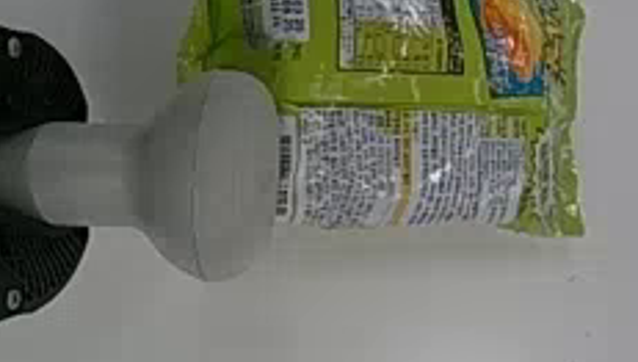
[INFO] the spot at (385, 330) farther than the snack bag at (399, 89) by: 4.7 centimeters
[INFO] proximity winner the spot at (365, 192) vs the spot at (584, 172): the spot at (365, 192)
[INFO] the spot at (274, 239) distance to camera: 30.2 centimeters
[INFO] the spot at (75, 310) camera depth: 26.0 centimeters
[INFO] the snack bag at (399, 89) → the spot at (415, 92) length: 0.9 centimeters
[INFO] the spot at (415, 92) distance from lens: 28.1 centimeters
